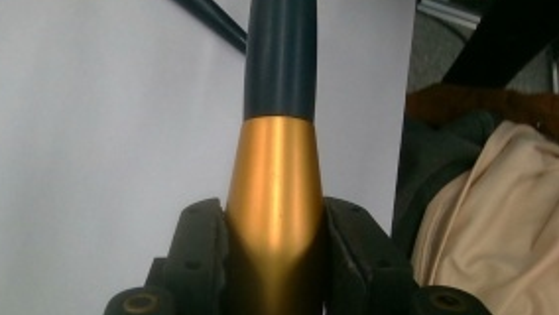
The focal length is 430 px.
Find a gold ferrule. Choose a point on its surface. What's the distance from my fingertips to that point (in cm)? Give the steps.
Where the fingertips would meet: pixel (267, 235), depth ≈ 11.4 cm
Gold ferrule: pixel (274, 197), depth ≈ 7.7 cm
Ahead = object depth − fingertip depth = 7.7 − 11.4 = -3.7 cm
Right of the fingertips ≈ -0.2 cm
Down from the fingertips ≈ -0.9 cm
Distance = √(ahead² + right² + down²) = √((-3.7)² + (-0.2)² + (-0.9)²) = 3.8 cm
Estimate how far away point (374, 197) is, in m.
0.235
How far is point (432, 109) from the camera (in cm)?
46.0
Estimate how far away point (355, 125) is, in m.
0.247
